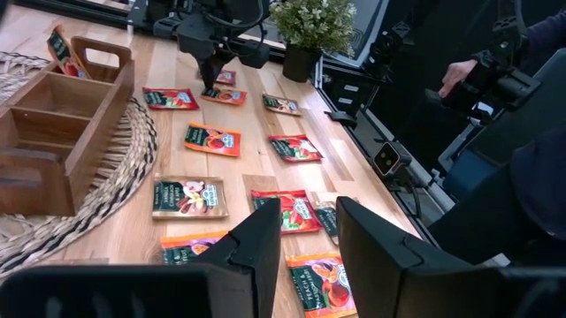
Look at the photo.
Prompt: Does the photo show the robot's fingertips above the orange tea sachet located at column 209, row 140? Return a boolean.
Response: False.

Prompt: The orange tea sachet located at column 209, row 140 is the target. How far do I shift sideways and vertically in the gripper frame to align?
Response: The sideways and vertical offset from the gripper's axis to the orange tea sachet located at column 209, row 140 is 0.117 metres to the left and 0.053 metres down.

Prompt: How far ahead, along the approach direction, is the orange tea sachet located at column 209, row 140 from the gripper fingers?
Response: 0.290 metres along the approach axis.

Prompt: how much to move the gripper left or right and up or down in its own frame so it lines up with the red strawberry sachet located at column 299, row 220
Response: The gripper should go 0.006 metres to the right and 0.124 metres down.

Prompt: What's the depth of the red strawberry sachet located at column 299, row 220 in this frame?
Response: Close to 0.336 metres.

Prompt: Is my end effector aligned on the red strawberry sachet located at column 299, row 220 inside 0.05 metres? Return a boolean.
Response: False

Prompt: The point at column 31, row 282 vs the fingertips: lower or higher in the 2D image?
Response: The point at column 31, row 282 is lower in the 2D image.

